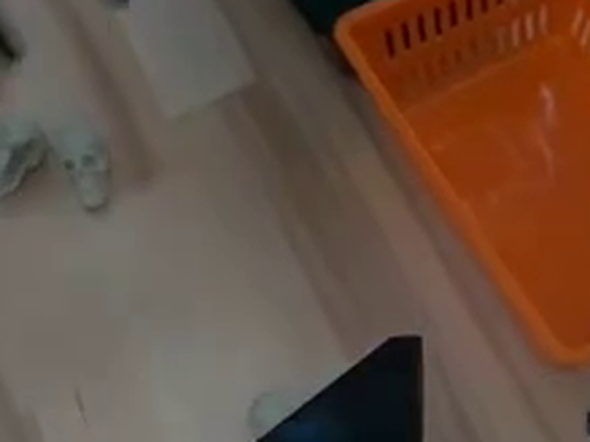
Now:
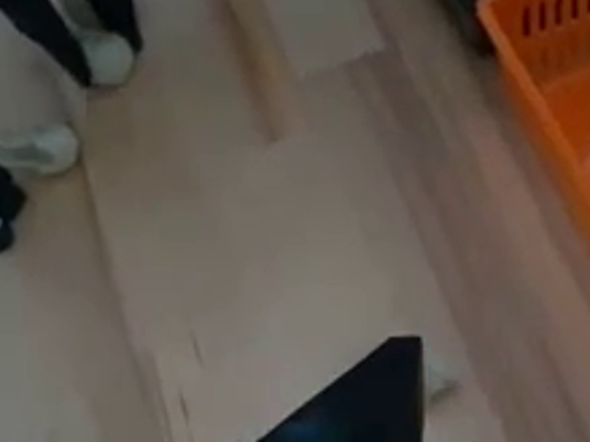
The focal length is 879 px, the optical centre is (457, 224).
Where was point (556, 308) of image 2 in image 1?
[445, 327]
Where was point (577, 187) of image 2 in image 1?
[447, 206]
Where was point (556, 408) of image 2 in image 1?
[451, 429]
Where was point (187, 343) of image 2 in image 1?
[68, 402]
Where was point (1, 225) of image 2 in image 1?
out of view
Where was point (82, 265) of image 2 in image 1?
out of view
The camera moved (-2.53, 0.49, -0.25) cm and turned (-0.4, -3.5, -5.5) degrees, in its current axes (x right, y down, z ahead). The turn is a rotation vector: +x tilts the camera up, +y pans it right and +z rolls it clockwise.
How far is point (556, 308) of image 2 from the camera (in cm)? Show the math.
In image 1: (445, 327)
Lens distortion: small
With the camera's turn undone = (445, 327) rotated by (0.4, 3.5, 5.5) degrees = (489, 322)
Parallax in x = 489 − 556 = -67 px
Pixels from centre = 489 − 457 = 32 px
Depth = (focal length × move right − pixels from centre × move ahead) ÷ parallax = (879 × (-2.53) − 32 × (-0.25)) ÷ (-67) = (-2223.87 − (-8)) ÷ (-67) = -2215.87 ÷ (-67) = 33.1 cm
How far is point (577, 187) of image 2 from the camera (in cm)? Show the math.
In image 1: (447, 206)
Lens distortion: small
With the camera's turn undone = (447, 206) rotated by (0.4, 3.5, 5.5) degrees = (503, 202)
Parallax in x = 503 − 577 = -74 px
Pixels from centre = 503 − 457 = 46 px
Depth = (focal length × move right − pixels from centre × move ahead) ÷ parallax = (879 × (-2.53) − 46 × (-0.25)) ÷ (-74) = (-2223.87 − (-11.5)) ÷ (-74) = -2212.37 ÷ (-74) = 29.9 cm
